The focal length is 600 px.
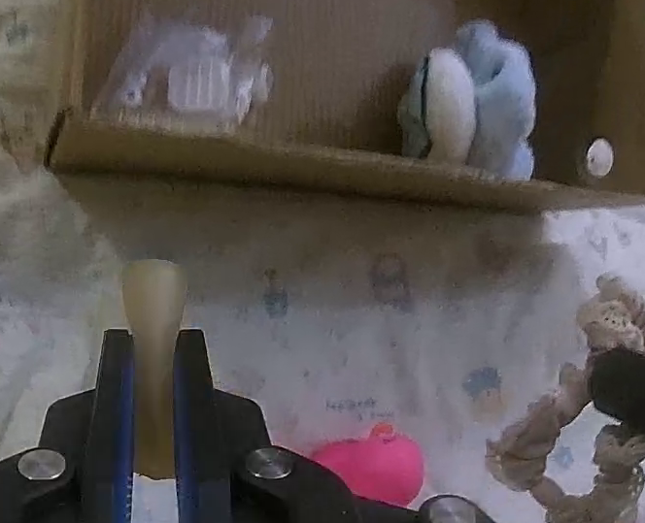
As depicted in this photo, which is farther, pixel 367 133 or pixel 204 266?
pixel 367 133

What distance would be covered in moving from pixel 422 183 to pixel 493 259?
10.7 cm

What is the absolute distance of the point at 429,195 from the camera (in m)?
0.25

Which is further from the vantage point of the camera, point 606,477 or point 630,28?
point 630,28

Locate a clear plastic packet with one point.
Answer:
[198,79]

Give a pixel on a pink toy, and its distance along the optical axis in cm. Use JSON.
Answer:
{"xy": [373, 467], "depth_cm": 19.7}

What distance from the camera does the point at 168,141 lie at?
158 mm

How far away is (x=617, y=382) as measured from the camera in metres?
0.15

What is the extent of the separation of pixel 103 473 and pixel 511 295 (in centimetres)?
25.3

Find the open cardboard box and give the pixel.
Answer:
(354, 171)

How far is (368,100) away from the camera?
290 millimetres

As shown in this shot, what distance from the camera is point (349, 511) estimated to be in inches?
3.05

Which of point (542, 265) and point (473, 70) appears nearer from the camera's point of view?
point (473, 70)

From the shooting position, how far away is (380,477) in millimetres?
196

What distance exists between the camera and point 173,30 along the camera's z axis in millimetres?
219

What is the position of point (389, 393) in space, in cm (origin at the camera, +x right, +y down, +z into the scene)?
(3.0, 5.5, 25.0)

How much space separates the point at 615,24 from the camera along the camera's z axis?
0.29 metres

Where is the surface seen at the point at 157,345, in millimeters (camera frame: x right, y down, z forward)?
(-35, 19, 125)

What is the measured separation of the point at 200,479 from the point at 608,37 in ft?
1.06

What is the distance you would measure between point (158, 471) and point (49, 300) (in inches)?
4.05
